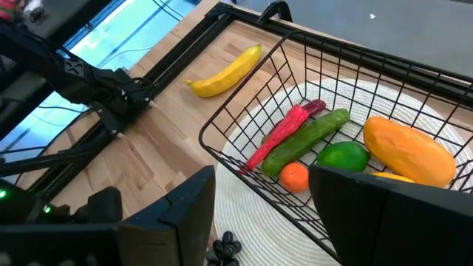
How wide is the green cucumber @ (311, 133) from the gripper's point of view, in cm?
3.6 cm
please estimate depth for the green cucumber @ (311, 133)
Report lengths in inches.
14.2 in
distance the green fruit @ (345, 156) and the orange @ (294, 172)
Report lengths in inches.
2.9 in
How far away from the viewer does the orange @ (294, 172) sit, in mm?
346 mm
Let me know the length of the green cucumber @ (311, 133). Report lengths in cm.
16.3 cm
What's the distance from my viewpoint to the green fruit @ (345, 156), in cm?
32.2 cm
